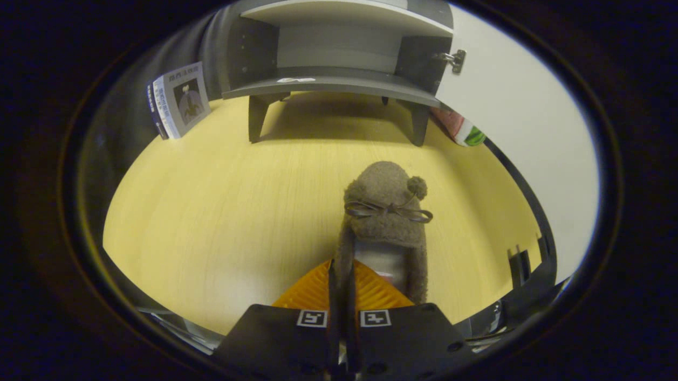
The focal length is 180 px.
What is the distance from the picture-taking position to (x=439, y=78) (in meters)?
0.217

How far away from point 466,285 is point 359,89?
1.135ft

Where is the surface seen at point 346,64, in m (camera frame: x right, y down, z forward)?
(0.015, -0.426, 0.392)

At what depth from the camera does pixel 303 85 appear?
8.09 inches

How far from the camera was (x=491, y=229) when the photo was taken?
21.1cm

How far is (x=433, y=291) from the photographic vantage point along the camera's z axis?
0.493ft

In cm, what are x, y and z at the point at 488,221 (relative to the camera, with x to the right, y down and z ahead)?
(26.2, 5.9, 22.3)

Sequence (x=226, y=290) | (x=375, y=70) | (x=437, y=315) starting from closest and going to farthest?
(x=437, y=315) < (x=226, y=290) < (x=375, y=70)

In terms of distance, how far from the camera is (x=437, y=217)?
22.1 centimetres

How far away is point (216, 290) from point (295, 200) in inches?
6.60

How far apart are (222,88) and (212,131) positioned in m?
0.205

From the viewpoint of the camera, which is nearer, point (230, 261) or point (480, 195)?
point (230, 261)

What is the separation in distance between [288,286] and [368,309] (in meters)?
0.108

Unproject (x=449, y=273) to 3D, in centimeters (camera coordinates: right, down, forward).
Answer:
(13.6, 11.8, 16.5)

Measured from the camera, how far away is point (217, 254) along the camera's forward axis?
0.523 ft

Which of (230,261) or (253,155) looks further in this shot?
(253,155)

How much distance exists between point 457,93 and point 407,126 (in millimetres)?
213

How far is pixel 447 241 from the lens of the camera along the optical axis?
19.7 cm

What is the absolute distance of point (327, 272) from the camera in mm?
121

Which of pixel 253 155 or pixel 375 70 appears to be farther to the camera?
pixel 375 70

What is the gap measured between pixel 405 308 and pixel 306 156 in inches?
10.49

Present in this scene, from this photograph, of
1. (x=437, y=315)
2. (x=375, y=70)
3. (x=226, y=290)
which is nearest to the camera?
(x=437, y=315)

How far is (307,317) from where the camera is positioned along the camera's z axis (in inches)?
2.37
